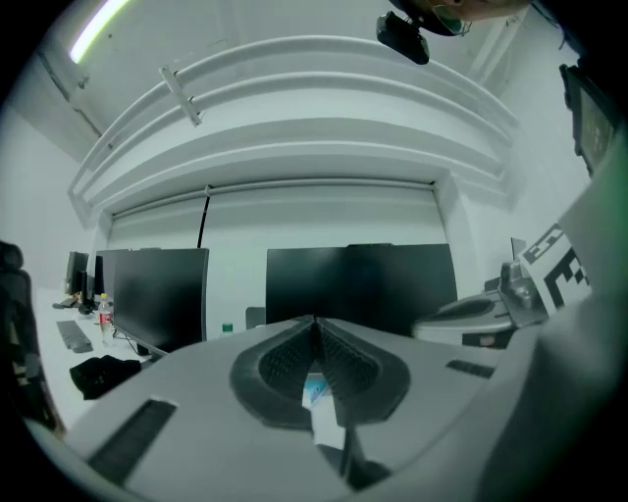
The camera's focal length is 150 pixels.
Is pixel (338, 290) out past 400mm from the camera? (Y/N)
N
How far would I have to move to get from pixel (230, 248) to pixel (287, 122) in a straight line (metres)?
Around 0.833m.
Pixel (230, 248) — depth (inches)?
I'd say 32.9in.
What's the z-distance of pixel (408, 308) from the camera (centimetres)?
I'd estimate 31.4cm.
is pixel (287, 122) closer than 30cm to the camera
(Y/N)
N
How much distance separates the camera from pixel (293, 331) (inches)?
Its depth is about 3.2in.
